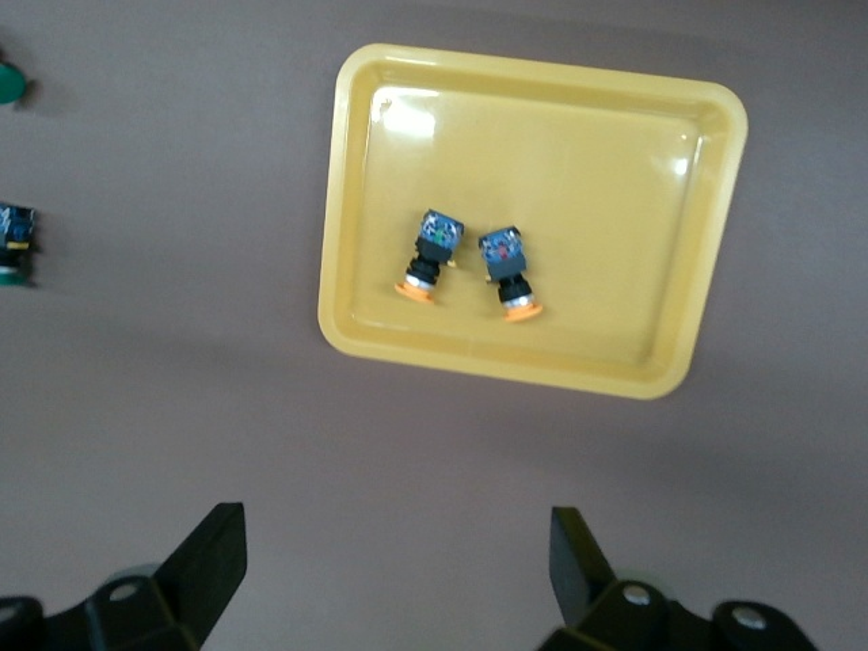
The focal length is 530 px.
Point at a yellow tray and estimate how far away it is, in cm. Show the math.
Pixel: (610, 166)
Edge pixels: (327, 198), (717, 245)
Size in the image = √((717 - 327)² + (245 - 198)²) = 393 px
Physical size ≈ 33.1 cm
Depth = focal length · physical size / size in the image = 530 · 33.1 / 393 = 44.6 cm
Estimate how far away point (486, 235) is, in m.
0.475
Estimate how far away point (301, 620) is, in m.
0.591
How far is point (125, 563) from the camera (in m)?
0.597
